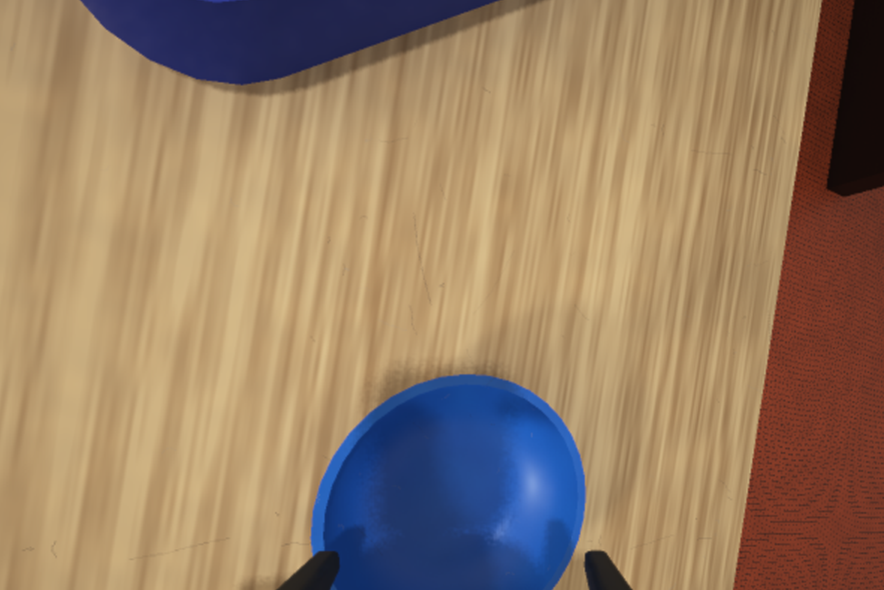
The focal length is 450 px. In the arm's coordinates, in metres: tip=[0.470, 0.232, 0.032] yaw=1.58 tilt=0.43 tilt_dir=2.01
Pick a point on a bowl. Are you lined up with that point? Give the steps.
Bowl: at (449, 514)
Spot straight below the gripper: (417, 489)
Gap right in the image ≈ 0.011 m
Gap up in the image ≈ -0.010 m
Image right, in the arm's axes = (cos(yaw), sin(yaw)) = (cos(1.58), sin(1.58)) = (-0.009, 1.000)
Image up, in the arm's axes = (-sin(yaw), cos(yaw)) = (-1.000, -0.009)
Move = gap right × image right + gap up × image up = 0.011 × (-0.009, 1.000) + (-0.010) × (-1.000, -0.009) = (0.010, 0.011) m
New position = tip + move = (0.470, 0.232) + (0.010, 0.011) = (0.480, 0.243) m
Distance to move = √(0.010² + 0.011²) = 0.015 m
Lined up (within 0.02 m)? 0.015 < 0.02, so yes
